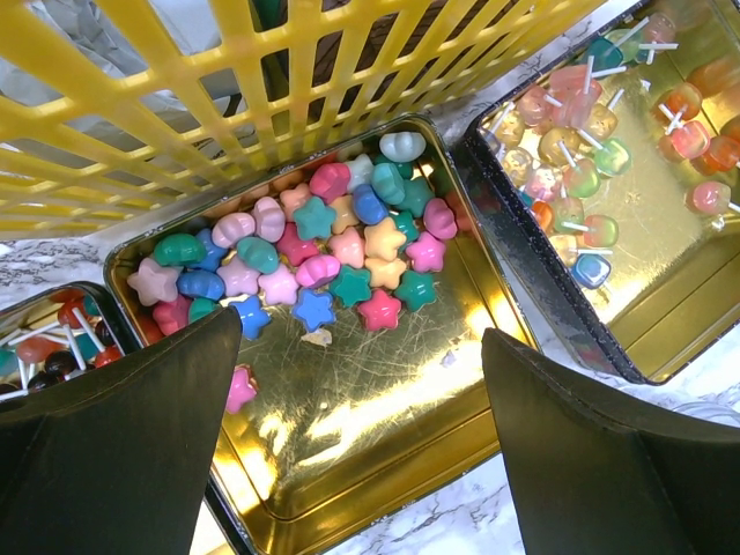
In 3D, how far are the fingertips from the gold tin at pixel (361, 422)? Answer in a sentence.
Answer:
The gap between the jaw tips and the gold tin at pixel (361, 422) is about 131 mm.
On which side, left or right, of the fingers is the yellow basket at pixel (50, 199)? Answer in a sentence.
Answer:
To grasp the yellow basket at pixel (50, 199), the jaws have to slide left.
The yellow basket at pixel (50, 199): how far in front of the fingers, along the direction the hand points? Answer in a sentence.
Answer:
In the pointing direction, the distance still to close between the jaws and the yellow basket at pixel (50, 199) is 33 mm.
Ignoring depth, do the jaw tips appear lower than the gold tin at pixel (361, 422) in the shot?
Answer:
No.
